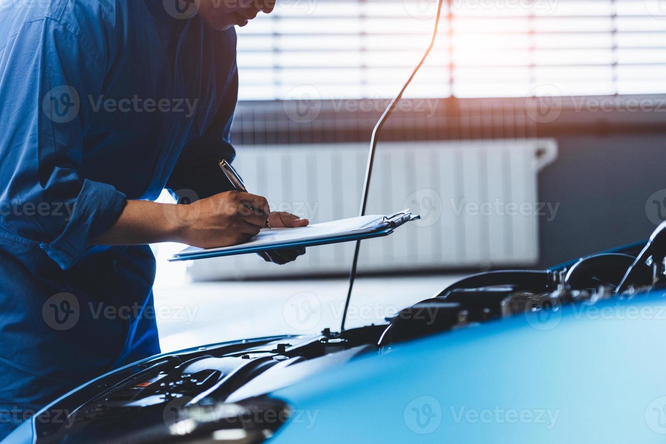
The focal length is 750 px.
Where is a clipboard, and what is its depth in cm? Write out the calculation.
Pixel: (304, 242)
Endpoints: (168, 260), (418, 218)
Size in pixels = √((418 - 168)² + (260 - 218)²) = 254 px
Real size ≈ 26.7 cm
Depth = focal length · real size / size in pixels = 750 · 26.7 / 254 = 78.8 cm
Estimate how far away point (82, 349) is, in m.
0.944
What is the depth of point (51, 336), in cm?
91.1
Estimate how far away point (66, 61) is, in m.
0.830
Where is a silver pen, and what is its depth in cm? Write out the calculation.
Pixel: (237, 182)
Endpoints: (220, 160), (270, 227)
Size in pixels = √((270 - 220)² + (227 - 160)²) = 84 px
Real size ≈ 10.4 cm
Depth = focal length · real size / size in pixels = 750 · 10.4 / 84 = 92.9 cm
